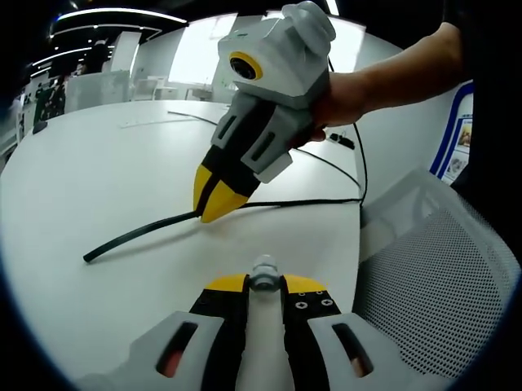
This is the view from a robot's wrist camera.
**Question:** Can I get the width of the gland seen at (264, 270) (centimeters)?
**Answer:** 2.0cm

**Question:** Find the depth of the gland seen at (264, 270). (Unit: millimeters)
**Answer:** 115mm

